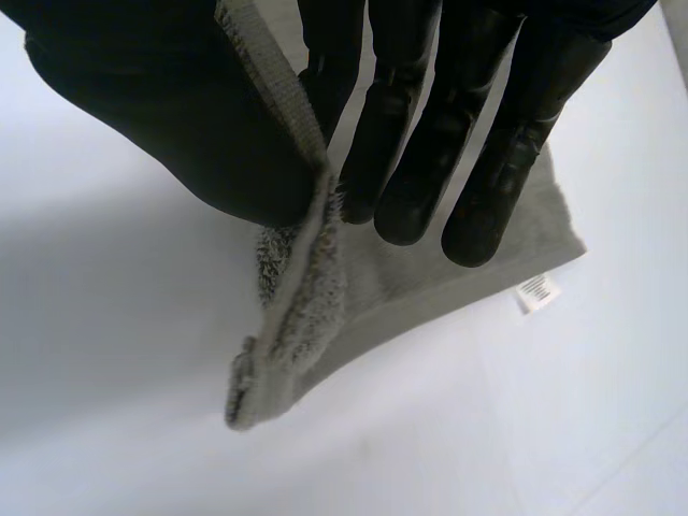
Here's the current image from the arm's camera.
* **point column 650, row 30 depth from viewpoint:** 57.9 centimetres
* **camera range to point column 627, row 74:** 54.0 centimetres
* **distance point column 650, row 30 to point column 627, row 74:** 10.4 centimetres
